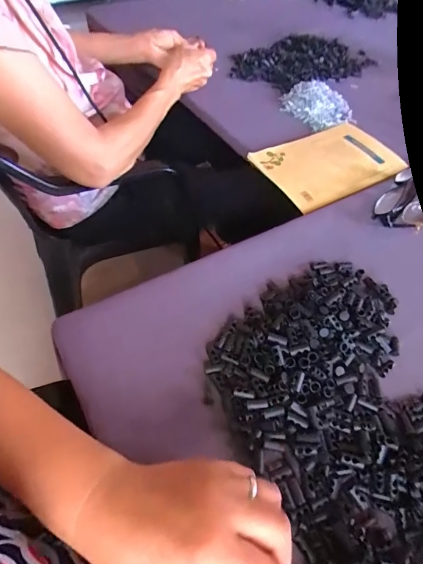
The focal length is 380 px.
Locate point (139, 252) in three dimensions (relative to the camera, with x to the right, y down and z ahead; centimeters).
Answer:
(-15.5, -6.3, 80.8)

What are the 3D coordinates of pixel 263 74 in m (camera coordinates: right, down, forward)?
(0.107, -0.428, 0.778)

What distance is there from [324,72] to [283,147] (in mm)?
305

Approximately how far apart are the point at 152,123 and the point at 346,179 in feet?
1.017

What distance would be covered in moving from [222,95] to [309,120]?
17.2 centimetres

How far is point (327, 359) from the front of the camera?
34.2 cm

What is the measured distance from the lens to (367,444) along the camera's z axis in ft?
1.006

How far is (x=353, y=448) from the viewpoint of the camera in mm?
312

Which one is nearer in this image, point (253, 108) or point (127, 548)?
point (127, 548)

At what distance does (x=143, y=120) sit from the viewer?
1.898 ft

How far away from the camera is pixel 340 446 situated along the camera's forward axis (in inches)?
12.26

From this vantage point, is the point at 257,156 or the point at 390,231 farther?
the point at 257,156

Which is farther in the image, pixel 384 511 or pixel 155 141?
pixel 155 141

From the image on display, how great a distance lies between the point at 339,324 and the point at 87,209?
49.7cm

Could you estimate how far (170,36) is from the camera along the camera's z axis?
2.444 ft

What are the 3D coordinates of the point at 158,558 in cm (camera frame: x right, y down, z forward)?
(-2.9, 15.2, 20.7)

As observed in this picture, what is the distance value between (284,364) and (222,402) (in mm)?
65

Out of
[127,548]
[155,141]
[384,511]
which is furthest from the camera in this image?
[155,141]

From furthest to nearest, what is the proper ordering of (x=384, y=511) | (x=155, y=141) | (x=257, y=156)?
(x=155, y=141)
(x=257, y=156)
(x=384, y=511)

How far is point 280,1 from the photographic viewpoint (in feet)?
4.300

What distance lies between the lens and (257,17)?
1.328m

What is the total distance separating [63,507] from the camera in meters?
0.233

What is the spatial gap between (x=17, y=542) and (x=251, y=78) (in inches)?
32.00
